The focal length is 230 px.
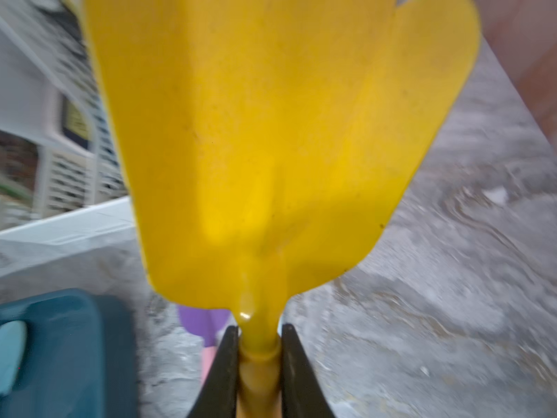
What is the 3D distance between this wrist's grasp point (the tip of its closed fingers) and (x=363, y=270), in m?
0.22

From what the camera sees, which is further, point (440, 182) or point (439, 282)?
point (440, 182)

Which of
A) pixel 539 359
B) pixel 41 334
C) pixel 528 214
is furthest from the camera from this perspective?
pixel 41 334

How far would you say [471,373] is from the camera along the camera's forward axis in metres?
0.25

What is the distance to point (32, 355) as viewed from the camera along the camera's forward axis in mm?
332

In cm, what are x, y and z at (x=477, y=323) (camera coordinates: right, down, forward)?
(20.2, 10.9, 25.4)

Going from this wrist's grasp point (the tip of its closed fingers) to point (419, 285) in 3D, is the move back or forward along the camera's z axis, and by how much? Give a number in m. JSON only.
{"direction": "forward", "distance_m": 0.176}

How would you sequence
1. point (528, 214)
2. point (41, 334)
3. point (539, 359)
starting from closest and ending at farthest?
1. point (539, 359)
2. point (528, 214)
3. point (41, 334)

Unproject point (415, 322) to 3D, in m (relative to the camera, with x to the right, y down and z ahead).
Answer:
(0.147, 0.114, 0.264)

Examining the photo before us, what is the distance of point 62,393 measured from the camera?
31.2 cm

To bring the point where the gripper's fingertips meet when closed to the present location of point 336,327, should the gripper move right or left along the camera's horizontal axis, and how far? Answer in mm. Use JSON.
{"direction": "right", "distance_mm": 72}

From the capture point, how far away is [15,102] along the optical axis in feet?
0.70

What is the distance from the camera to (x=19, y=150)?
0.904 ft

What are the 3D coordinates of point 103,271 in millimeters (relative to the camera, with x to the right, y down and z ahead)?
(-273, 91, 346)

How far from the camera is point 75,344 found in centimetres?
32.4

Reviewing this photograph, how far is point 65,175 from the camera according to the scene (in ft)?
1.05

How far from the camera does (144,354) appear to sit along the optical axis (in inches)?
12.08

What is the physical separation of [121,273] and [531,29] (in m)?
0.61

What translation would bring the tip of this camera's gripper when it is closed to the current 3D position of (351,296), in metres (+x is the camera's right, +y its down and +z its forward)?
(0.090, 0.046, 0.186)

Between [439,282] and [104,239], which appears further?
[104,239]

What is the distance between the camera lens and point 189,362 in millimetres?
295

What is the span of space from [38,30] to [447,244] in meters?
0.51

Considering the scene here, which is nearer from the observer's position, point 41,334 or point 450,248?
point 450,248

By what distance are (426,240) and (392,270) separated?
0.05 metres

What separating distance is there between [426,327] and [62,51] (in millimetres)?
511

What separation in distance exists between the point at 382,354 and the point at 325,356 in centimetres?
6.0

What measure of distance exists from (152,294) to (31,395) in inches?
8.96
